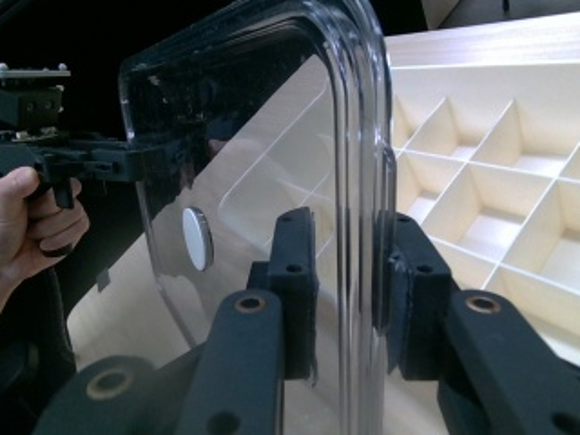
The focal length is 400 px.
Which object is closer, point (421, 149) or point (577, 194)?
point (577, 194)

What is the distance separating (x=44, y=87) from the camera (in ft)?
1.145

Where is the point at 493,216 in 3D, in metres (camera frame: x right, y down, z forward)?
(0.146, -0.001, 0.274)

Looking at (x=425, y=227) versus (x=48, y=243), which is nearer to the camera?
(x=425, y=227)

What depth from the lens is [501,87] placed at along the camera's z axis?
0.270 metres

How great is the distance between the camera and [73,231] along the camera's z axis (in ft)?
1.197

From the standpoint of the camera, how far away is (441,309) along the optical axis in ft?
0.242

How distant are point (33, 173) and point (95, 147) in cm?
5.1

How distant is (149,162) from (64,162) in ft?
0.212

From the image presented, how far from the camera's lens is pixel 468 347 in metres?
0.061

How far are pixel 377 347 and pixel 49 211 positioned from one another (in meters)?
0.340

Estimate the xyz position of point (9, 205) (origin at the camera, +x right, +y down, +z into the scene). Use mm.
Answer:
(-217, -9, 314)

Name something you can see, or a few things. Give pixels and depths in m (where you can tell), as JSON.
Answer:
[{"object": "lid", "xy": [241, 136]}, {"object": "tray", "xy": [559, 182], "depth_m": 0.216}]

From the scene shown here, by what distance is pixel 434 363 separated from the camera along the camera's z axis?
0.077m

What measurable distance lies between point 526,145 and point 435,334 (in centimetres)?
27.3

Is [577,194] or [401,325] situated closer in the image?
[401,325]

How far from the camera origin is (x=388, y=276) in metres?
0.086

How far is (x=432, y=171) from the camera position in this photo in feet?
0.965
